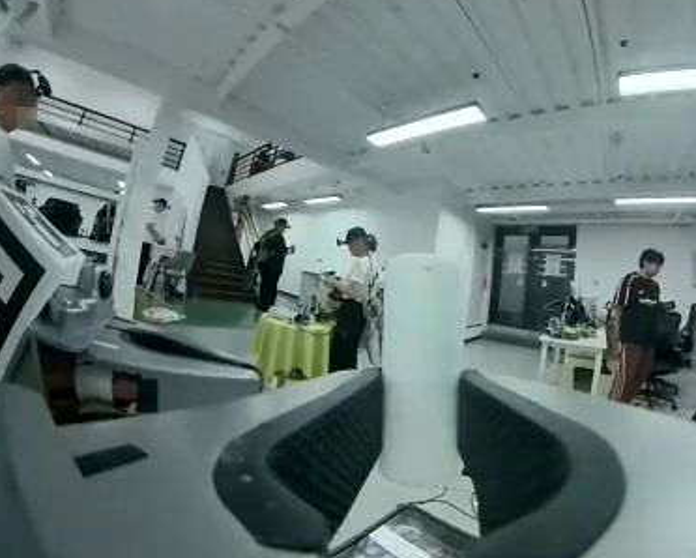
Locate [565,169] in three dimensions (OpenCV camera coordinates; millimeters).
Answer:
(2831, -1395, 2776)

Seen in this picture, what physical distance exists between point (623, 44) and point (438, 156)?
102.62 inches

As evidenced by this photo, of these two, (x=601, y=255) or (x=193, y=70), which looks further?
(x=601, y=255)

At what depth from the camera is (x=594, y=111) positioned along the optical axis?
1537 millimetres

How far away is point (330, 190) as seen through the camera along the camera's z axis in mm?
5288

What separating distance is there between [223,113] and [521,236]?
521.8 centimetres

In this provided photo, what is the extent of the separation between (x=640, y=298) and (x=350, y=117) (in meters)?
3.545

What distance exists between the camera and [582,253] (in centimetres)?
373.4

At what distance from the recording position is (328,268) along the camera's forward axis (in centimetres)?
560.0

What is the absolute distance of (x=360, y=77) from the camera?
2162 millimetres

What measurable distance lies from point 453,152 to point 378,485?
351.8cm

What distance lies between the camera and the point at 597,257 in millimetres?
3539

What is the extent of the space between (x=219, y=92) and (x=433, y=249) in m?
3.496

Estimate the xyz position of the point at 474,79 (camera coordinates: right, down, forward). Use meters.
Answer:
(0.981, -1.647, 1.791)

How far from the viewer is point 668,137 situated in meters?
1.394

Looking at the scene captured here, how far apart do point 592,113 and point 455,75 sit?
1.296m

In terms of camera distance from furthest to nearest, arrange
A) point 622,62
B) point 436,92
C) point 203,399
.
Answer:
point 436,92
point 622,62
point 203,399

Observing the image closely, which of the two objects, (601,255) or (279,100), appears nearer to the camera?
(279,100)

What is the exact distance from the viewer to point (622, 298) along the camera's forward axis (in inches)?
72.07

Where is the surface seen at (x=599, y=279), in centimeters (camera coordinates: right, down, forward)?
(411.3, 17.4, 351.2)

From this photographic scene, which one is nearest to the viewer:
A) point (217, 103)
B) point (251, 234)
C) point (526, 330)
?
point (217, 103)

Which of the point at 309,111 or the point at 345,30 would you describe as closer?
the point at 345,30

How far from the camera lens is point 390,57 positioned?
1.810 metres
